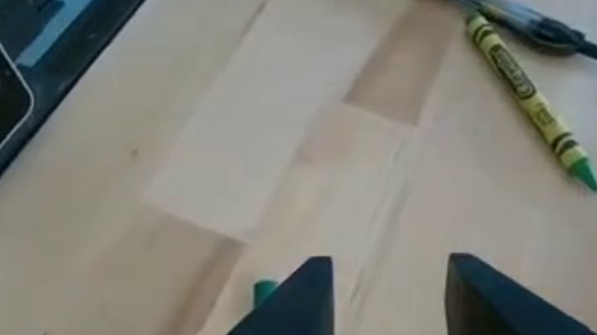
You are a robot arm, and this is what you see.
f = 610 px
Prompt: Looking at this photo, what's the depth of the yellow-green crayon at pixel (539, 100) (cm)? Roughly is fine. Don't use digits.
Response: twenty-three centimetres

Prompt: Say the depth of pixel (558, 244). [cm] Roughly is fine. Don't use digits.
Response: twenty centimetres

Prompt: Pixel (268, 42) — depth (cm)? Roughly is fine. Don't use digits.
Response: twenty-six centimetres

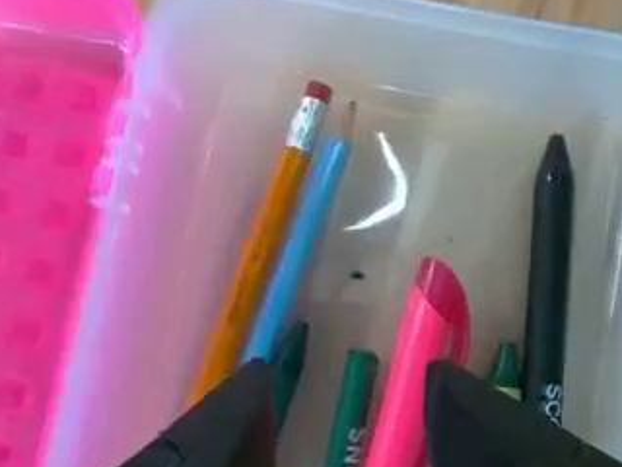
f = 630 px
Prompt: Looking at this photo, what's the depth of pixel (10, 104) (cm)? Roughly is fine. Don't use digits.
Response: eighteen centimetres

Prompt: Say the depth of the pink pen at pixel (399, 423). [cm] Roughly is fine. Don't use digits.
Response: sixteen centimetres

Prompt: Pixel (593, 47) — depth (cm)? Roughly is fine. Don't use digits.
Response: eighteen centimetres

